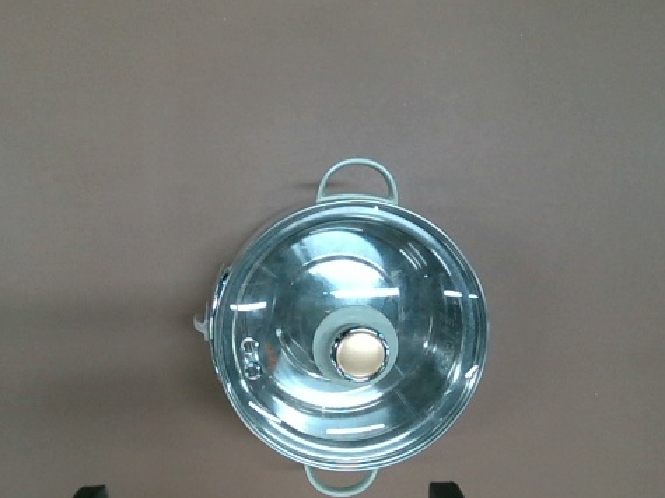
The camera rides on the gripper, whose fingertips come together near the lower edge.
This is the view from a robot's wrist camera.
Find the left/right offset of the lidded steel pot near (346, 332) relative to the tips of the gripper.
right 45 mm
How far away from the viewer does the lidded steel pot near (346, 332) sit?
approx. 427 mm
